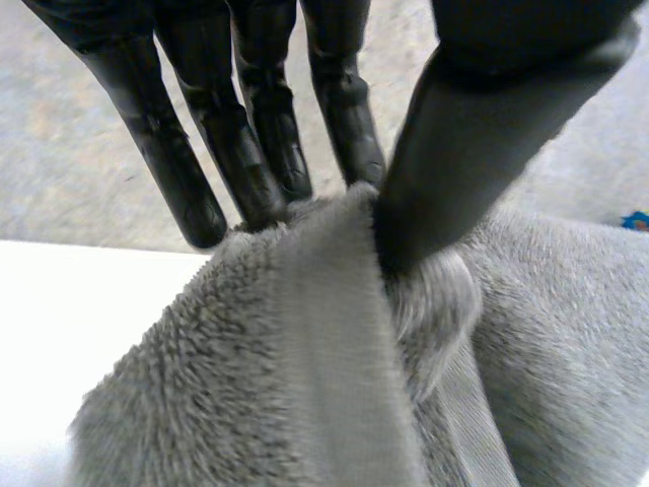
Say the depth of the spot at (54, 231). 0.504 metres, roughly.
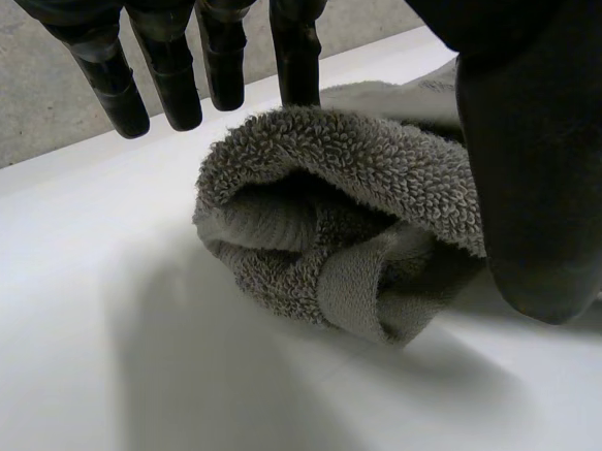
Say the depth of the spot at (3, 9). 0.466 metres, roughly.
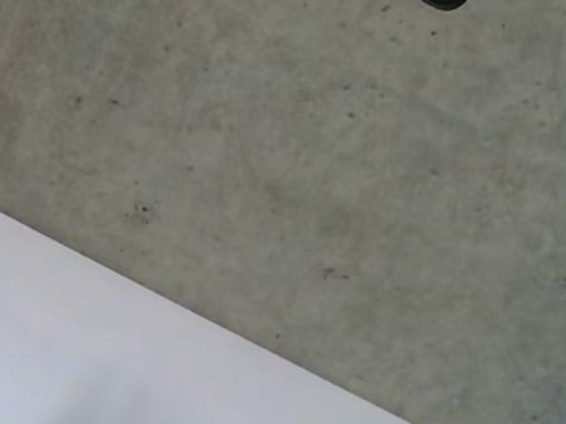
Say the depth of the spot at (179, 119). 0.647 metres, roughly.
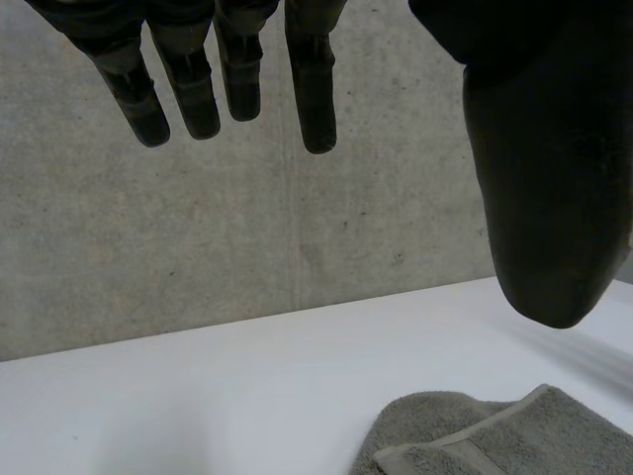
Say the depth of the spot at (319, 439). 0.389 metres, roughly.
